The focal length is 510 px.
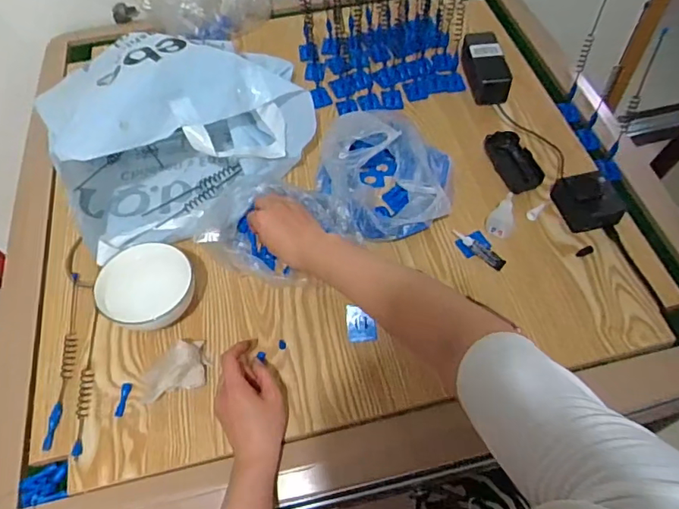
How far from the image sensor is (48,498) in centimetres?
55.3

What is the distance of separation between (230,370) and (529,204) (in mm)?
475

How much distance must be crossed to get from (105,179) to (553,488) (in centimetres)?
72.2

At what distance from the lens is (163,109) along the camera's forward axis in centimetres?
68.8

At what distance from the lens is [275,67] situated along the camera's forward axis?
0.851 m

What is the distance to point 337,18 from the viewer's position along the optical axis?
0.939 metres

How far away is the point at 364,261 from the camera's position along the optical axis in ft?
1.708

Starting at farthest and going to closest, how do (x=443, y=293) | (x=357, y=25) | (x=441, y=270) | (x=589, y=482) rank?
(x=357, y=25) → (x=441, y=270) → (x=443, y=293) → (x=589, y=482)

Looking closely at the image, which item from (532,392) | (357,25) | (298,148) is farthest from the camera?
(357,25)

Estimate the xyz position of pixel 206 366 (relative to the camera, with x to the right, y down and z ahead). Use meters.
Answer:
(-0.158, 0.133, 0.612)

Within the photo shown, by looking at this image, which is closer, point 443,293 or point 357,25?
point 443,293

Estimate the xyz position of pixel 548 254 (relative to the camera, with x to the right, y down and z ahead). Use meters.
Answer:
(0.288, 0.000, 0.692)

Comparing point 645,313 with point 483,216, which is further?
point 483,216

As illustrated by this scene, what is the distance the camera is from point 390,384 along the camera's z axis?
23.23 inches

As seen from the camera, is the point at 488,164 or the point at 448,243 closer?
the point at 448,243

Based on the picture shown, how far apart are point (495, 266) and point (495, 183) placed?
0.513 feet

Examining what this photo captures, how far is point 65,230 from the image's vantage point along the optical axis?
0.755m

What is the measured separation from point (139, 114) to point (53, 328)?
0.961 ft

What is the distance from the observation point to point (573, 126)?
2.732 ft

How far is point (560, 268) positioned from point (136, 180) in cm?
63.1

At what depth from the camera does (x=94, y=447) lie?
574 mm

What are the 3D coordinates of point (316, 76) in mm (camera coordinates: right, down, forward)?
(-38, -305, 893)

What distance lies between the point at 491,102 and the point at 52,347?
2.423ft
